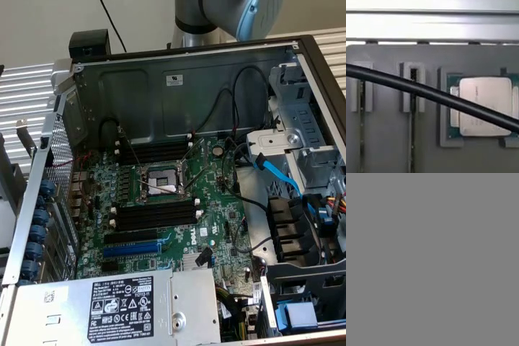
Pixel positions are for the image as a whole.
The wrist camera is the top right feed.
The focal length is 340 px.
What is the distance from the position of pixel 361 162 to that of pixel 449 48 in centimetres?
10.9

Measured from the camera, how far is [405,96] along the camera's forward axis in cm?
23.8

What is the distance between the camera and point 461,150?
0.876ft

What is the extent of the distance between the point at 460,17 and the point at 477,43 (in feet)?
0.08

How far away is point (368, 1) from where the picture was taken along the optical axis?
10.34 inches

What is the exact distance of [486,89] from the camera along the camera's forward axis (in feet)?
0.85

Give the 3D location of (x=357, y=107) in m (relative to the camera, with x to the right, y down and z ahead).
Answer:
(-0.055, 0.015, 0.249)

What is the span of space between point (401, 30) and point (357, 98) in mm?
63

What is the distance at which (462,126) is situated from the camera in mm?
255

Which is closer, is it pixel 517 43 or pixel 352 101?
pixel 352 101

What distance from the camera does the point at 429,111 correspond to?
10.33 inches

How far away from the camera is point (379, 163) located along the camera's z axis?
25.4cm

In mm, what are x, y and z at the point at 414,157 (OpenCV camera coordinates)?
(-14, 54, 260)

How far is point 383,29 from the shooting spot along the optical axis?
0.26m

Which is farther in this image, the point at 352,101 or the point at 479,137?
the point at 479,137

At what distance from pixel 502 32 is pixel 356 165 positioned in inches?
6.00

